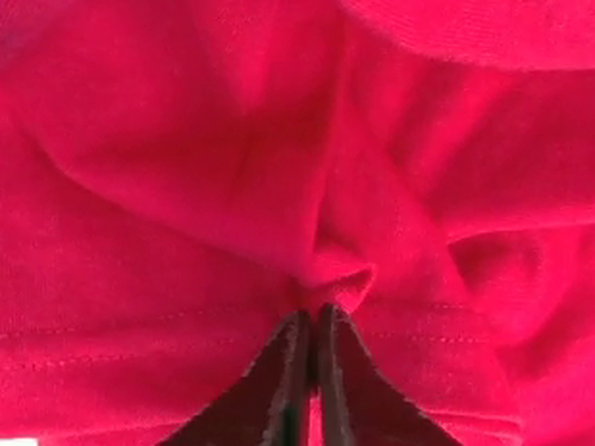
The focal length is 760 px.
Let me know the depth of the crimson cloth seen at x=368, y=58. 14.6 centimeters
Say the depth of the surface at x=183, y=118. 14.1 centimeters
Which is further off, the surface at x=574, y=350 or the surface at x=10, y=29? the surface at x=574, y=350
